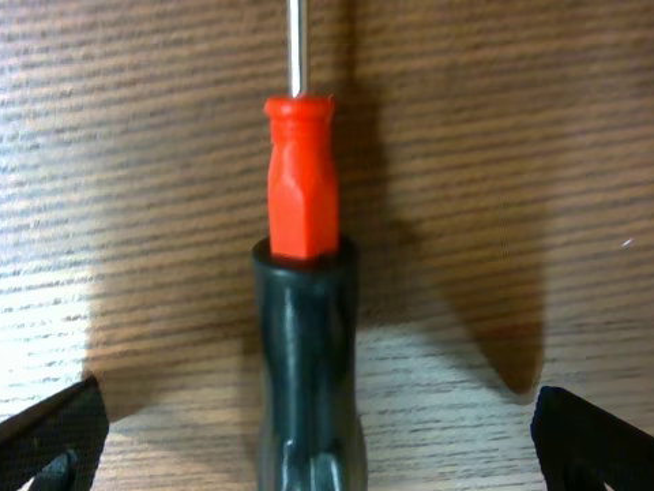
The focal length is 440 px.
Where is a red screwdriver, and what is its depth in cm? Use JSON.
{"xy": [311, 449], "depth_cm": 8.1}
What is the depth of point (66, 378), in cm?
9.4
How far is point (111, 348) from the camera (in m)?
0.091
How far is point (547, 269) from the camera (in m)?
0.088
